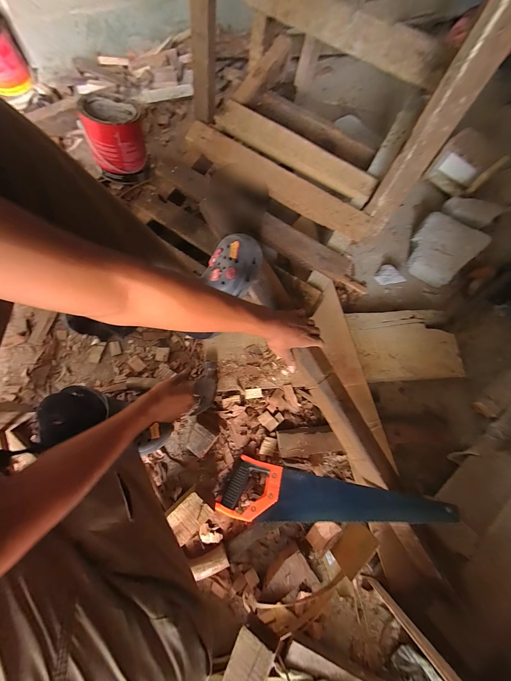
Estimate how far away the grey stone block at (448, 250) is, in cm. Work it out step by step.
Edges: (459, 221), (427, 284)
Physical span ≈ 21.1 cm
Span in pixels = √((459 − 427)² + (284 − 221)²) = 71 px
Focal length ≈ 250 px
Depth = focal length × physical span / span in pixels = 250 × 21.1 / 71 = 74.3 cm
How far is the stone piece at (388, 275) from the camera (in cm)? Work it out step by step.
Edges: (373, 278), (405, 278)
Physical span ≈ 9.4 cm
Span in pixels = 405 − 373 = 32 px
Depth = focal length × physical span / span in pixels = 250 × 9.4 / 32 = 73.4 cm
